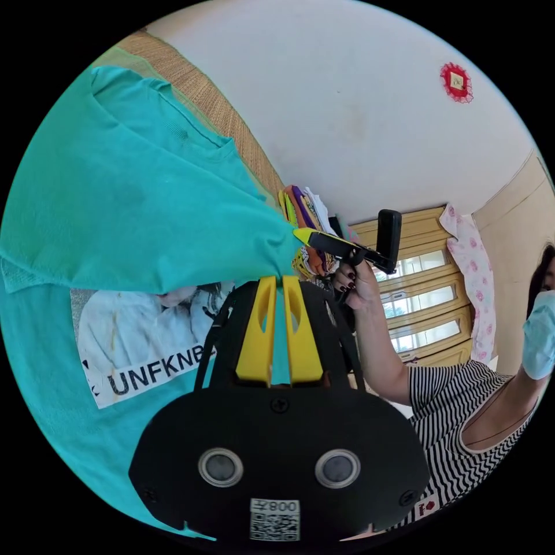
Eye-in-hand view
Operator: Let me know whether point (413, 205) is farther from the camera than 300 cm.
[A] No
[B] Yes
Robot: [A] No
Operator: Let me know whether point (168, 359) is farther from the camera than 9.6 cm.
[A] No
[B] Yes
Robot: [B] Yes
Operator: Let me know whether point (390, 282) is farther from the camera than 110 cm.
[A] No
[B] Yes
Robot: [B] Yes
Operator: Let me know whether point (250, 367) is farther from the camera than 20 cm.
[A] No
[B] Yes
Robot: [A] No
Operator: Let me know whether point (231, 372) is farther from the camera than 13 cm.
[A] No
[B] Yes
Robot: [A] No
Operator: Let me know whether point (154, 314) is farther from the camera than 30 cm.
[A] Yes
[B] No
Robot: [B] No
